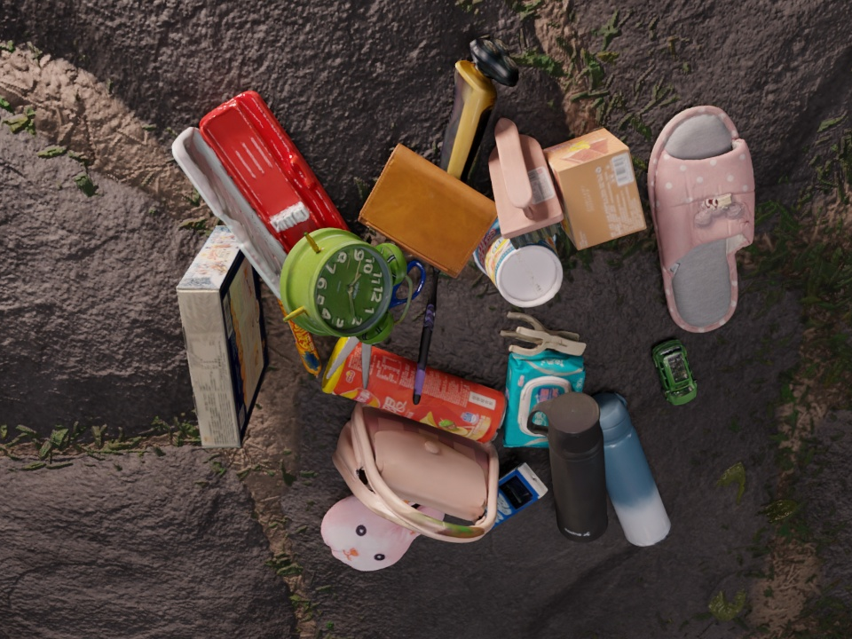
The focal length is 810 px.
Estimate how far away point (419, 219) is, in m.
0.872
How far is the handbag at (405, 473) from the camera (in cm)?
94.1
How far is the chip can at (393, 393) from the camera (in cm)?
98.2
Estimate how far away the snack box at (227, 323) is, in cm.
87.0
